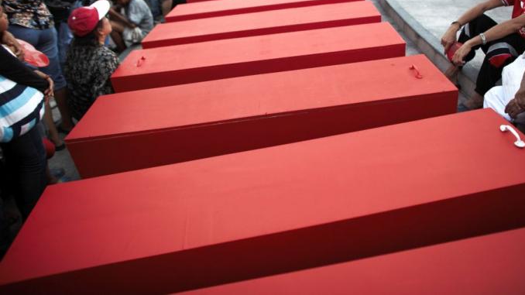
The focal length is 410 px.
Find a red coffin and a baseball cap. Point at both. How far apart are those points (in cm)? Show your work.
Red coffin: pixel (252, 111), depth ~ 176.8 cm
Baseball cap: pixel (87, 17), depth ~ 222.0 cm
Offset in the image plane ~ 106.3 cm
Depth offset = 222.0 - 176.8 = 45.2 cm
Straight-line distance = sqrt(offset in the image plane**2 + depth offset**2) = sqrt(106.3**2 + 45.2**2) = 115.5 cm
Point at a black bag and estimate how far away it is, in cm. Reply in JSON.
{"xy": [60, 0], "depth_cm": 285.8}
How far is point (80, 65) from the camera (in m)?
2.29
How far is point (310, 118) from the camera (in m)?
1.76
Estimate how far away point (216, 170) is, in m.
1.46
